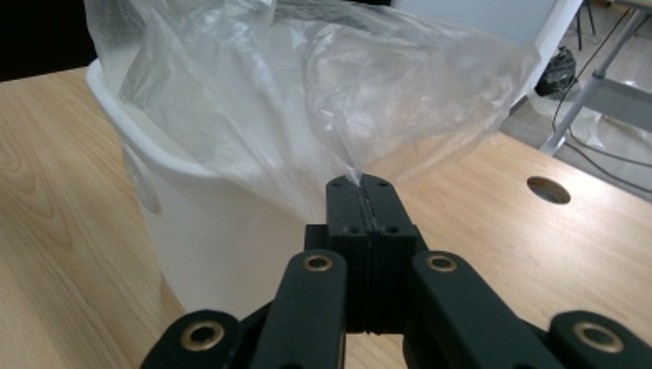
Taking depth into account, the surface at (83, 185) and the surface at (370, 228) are 33.1 cm apart.
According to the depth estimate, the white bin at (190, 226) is 15.5 cm from the camera.
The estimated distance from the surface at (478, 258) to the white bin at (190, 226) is 26.5 cm.
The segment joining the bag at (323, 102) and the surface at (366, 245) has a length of 7.7 cm.
